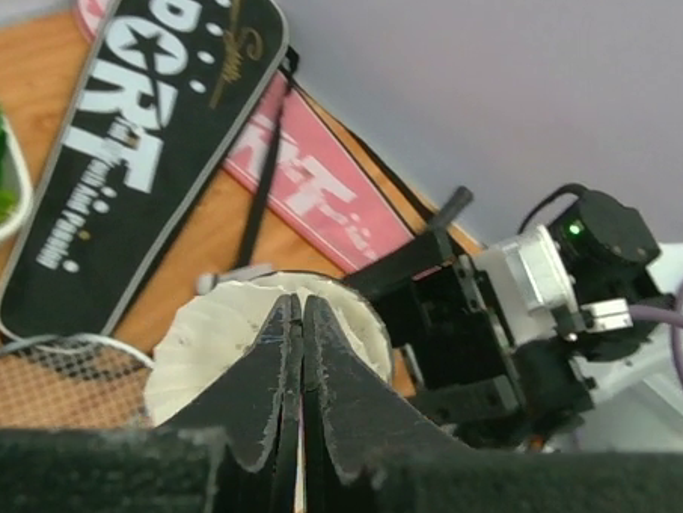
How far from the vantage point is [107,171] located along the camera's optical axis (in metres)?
0.69

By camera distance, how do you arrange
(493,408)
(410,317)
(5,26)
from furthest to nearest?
(5,26)
(410,317)
(493,408)

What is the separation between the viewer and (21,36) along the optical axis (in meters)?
0.77

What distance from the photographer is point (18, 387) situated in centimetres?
54.0

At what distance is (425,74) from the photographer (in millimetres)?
923

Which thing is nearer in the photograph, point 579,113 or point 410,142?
point 579,113

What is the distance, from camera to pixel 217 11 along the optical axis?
92.8 centimetres

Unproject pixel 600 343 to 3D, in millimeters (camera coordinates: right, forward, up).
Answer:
(185, 478, -62)

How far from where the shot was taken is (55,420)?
0.54 metres

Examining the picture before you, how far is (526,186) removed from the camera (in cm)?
92.4

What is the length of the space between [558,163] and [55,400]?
0.68 metres

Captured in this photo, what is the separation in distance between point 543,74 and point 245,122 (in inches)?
15.21

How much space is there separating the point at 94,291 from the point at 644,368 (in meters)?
0.53

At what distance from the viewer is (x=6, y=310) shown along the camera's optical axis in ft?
1.84

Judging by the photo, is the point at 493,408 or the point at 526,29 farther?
the point at 526,29

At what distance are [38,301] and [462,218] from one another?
0.63 meters

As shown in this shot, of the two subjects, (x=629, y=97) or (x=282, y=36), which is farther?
(x=282, y=36)

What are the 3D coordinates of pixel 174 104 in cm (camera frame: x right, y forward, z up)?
(-20.8, 79.0, 18.8)

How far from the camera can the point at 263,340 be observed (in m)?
0.11

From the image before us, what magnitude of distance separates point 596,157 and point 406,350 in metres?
0.53

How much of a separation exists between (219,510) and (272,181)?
30.88 inches

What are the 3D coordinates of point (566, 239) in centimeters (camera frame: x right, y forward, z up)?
(14.3, 42.5, 1.2)

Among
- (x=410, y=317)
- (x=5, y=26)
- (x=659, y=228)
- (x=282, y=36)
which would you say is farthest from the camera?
(x=282, y=36)
